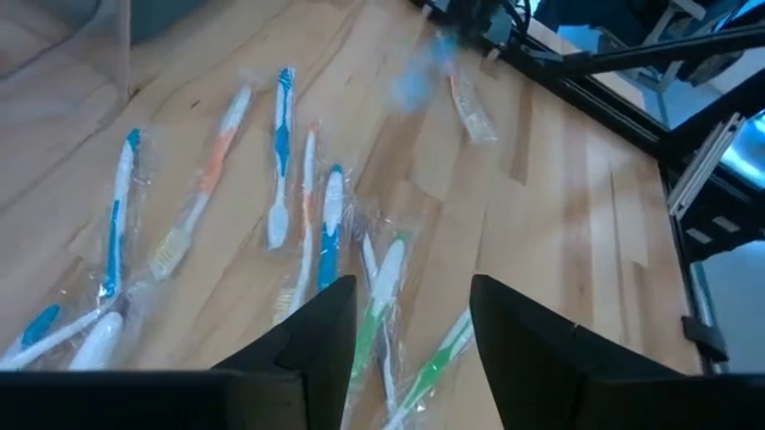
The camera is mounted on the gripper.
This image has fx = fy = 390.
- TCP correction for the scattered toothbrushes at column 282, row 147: 93 millimetres left, 3 millimetres up.
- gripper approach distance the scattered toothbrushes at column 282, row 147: 214 millimetres.
